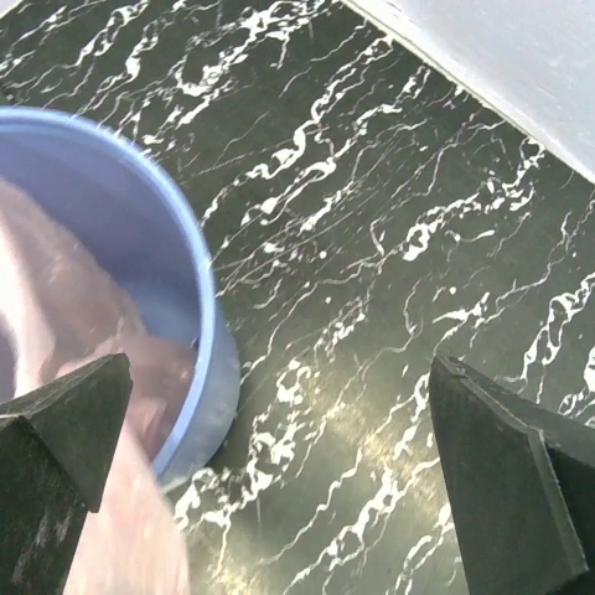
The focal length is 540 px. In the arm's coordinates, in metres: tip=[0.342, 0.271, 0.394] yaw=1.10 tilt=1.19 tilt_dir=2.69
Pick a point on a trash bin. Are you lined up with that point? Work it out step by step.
Trash bin: pixel (52, 136)
Spot straight below the gripper: (312, 446)
Offset right in the image ≈ -0.135 m
Offset up in the image ≈ 0.152 m
Image right, in the arm's axes = (cos(yaw), sin(yaw)) = (cos(1.10), sin(1.10)) = (0.454, 0.891)
Image up, in the arm's axes = (-sin(yaw), cos(yaw)) = (-0.891, 0.454)
Move = offset right * image right + offset up * image up = -0.135 * (0.454, 0.891) + 0.152 * (-0.891, 0.454) = (-0.197, -0.051) m
New position = tip + move = (0.342, 0.271) + (-0.197, -0.051) = (0.145, 0.220) m
Distance to move = sqrt((-0.197)^2 + (-0.051)^2) = 0.203 m
Lined up (within 0.02 m)? 0.203 >= 0.02, so no
